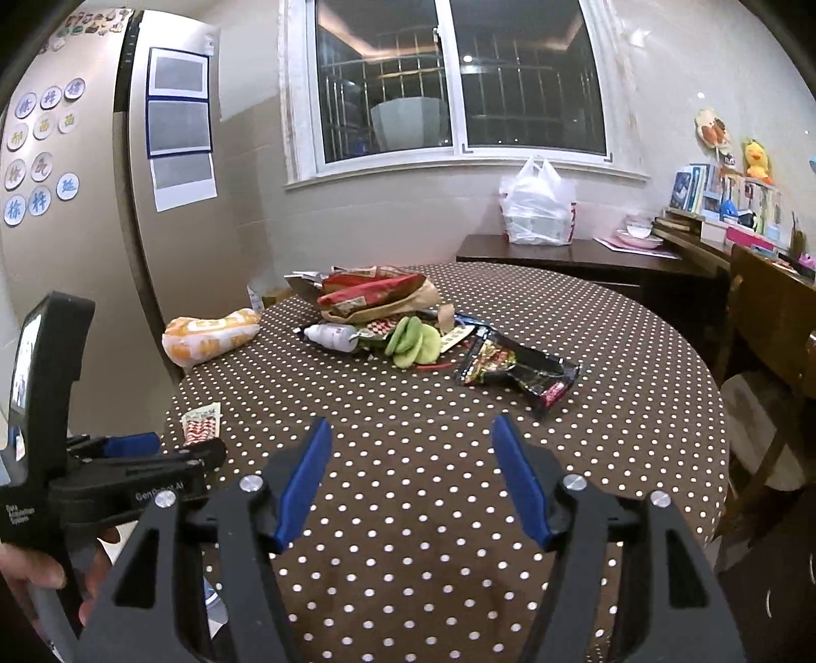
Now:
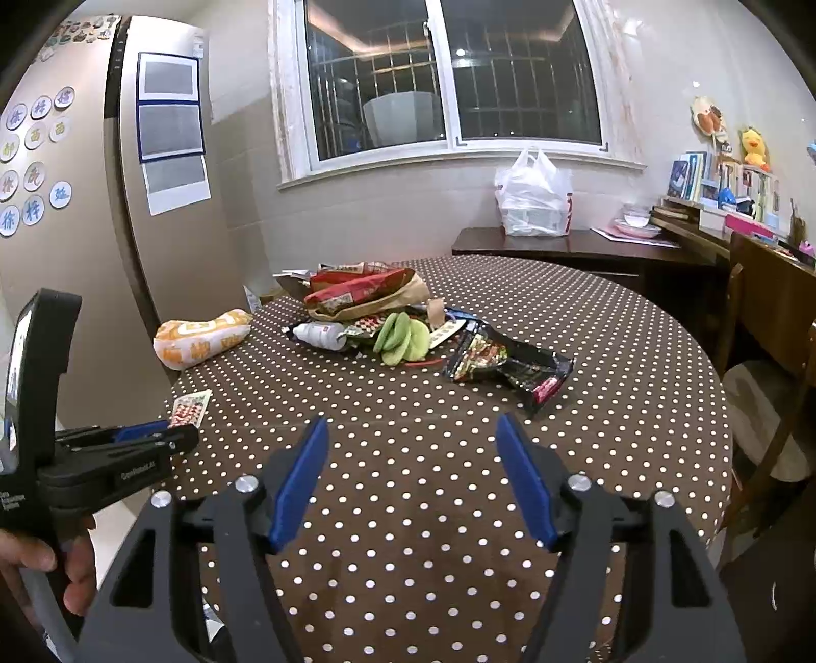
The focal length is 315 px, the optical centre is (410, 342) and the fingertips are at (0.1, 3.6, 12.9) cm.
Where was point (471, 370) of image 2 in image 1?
[482, 374]
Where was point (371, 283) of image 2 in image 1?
[385, 287]
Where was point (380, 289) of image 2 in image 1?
[393, 293]
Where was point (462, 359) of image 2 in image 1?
[473, 363]
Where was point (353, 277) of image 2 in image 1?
[366, 280]
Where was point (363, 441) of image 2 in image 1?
[377, 440]
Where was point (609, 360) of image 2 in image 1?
[612, 367]
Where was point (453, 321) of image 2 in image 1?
[462, 326]
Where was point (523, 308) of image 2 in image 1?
[529, 315]
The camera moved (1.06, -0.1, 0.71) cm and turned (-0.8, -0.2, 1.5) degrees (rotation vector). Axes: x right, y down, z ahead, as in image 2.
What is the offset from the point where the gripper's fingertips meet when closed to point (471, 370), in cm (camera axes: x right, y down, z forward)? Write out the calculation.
Match in image 1: (482, 374)
Lens distortion: small
Without the rotation = (482, 374) rotated by (0.8, 0.2, -1.5) degrees = (484, 368)
Shift in x = 484 - 471 = 13 px
Pixels from centre = 484 - 410 = 74 px
Depth = (focal length * move right - pixels from centre * move ahead) / shift = (315 * 1.06 - 74 * 0.71) / 13 = (333.9 - 52.54) / 13 = 281.36 / 13 = 21.6 cm
Right of the camera = (x - centre x) * depth / focal length = (471 - 410) * 21.6 / 315 = 4.2 cm
Down from the camera = (y - centre y) * depth / focal length = (370 - 342) * 21.6 / 315 = 1.9 cm
From the fingertips = (right, down, depth) - fingertips = (4.2, 1.9, 21.6) - (0.1, 3.6, 12.9) = (4.1, -1.7, 8.7) cm
Between the fingers? no
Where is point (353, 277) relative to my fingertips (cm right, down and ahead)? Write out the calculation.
Match in image 1: (366, 280)
Lens distortion: too large to triangulate
Depth ≈ 30.1 cm
Right of the camera ≈ -5.5 cm
Down from the camera ≈ -6.4 cm
From the fingertips = (right, down, depth) - fingertips = (-5.5, -6.4, 30.1) - (0.1, 3.6, 12.9) = (-5.6, -10.0, 17.2) cm
Between the fingers? no
